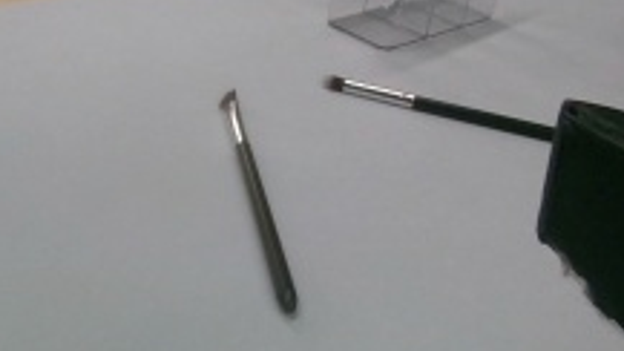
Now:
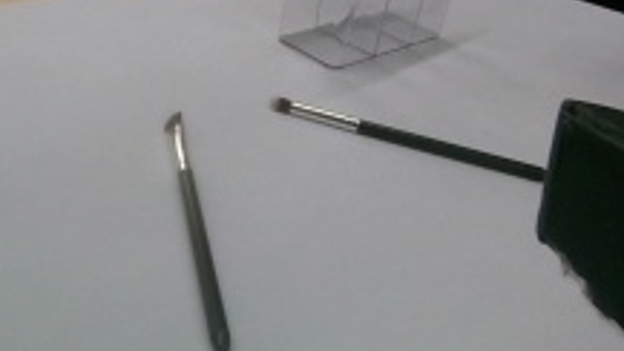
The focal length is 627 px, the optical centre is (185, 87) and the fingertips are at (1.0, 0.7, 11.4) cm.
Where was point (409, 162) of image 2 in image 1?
[467, 136]
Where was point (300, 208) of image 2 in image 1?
[359, 179]
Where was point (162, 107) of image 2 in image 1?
[215, 87]
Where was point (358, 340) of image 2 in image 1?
[425, 302]
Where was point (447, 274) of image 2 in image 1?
[512, 241]
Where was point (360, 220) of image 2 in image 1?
[421, 189]
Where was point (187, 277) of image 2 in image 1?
[248, 242]
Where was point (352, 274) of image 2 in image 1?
[415, 240]
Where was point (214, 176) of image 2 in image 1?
[271, 149]
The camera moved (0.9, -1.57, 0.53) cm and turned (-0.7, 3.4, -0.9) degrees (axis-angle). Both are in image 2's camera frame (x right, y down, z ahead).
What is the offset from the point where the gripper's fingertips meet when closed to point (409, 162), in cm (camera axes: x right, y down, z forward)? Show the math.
In image 1: (467, 136)
Lens distortion: small
Without the rotation = (467, 136) rotated by (0.7, -3.4, 0.9) degrees = (422, 131)
Disparity in y = 131 - 162 = -31 px
Pixels from centre = 131 - 87 = 44 px
Depth = (focal length * move down - pixels from centre * move ahead) / disparity = (627 * (-1.57) - 44 * 0.53) / (-31) = (-984.39 - 23.32) / (-31) = -1007.71 / (-31) = 32.5 cm
Right of the camera = (x - centre x) * depth / focal length = (409 - 185) * 32.5 / 627 = 11.6 cm
Down from the camera = (y - centre y) * depth / focal length = (162 - 87) * 32.5 / 627 = 3.9 cm
Offset = (right, down, depth) - fingertips = (11.6, 3.9, 32.5) - (1.0, 0.7, 11.4) = (10.6, 3.2, 21.1) cm
Between the fingers? no
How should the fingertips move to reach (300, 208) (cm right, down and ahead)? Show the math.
In image 1: (359, 179)
Lens distortion: small
Without the rotation = (359, 179) rotated by (0.7, -3.4, 0.9) degrees = (318, 172)
Disparity in y = 172 - 208 = -36 px
Pixels from centre = 172 - 87 = 85 px
Depth = (focal length * move down - pixels from centre * move ahead) / disparity = (627 * (-1.57) - 85 * 0.53) / (-36) = (-984.39 - 45.05) / (-36) = -1029.44 / (-36) = 28.6 cm
Right of the camera = (x - centre x) * depth / focal length = (300 - 185) * 28.6 / 627 = 5.2 cm
Down from the camera = (y - centre y) * depth / focal length = (208 - 87) * 28.6 / 627 = 5.5 cm
Offset = (right, down, depth) - fingertips = (5.2, 5.5, 28.6) - (1.0, 0.7, 11.4) = (4.2, 4.8, 17.2) cm
Between the fingers? no
